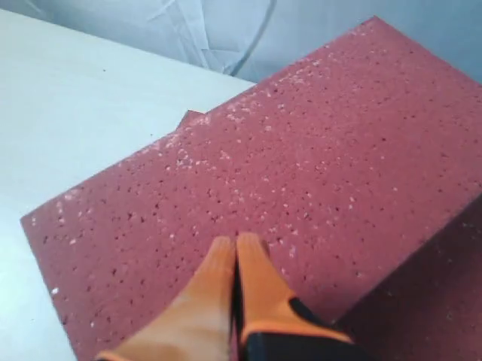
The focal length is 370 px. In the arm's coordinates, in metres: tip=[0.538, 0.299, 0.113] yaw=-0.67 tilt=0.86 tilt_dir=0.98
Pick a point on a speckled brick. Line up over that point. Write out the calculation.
Speckled brick: at (343, 159)
Where the gripper would land: (244, 285)
Error right in the image ≈ 0.048 m
Error up in the image ≈ 0.058 m
Image right, in the arm's axes = (cos(yaw), sin(yaw)) = (cos(-0.67), sin(-0.67)) = (0.784, -0.621)
Image up, in the arm's axes = (-sin(yaw), cos(yaw)) = (0.621, 0.784)
Move = error right × image right + error up × image up = 0.048 × (0.784, -0.621) + 0.058 × (0.621, 0.784) = (0.074, 0.016) m
Goal = tip + move = (0.538, 0.299) + (0.074, 0.016) = (0.612, 0.315) m
Distance to move = √(0.074² + 0.016²) = 0.076 m
Lined up before moving (within 0.02 m)? 0.076 ≥ 0.02, so no
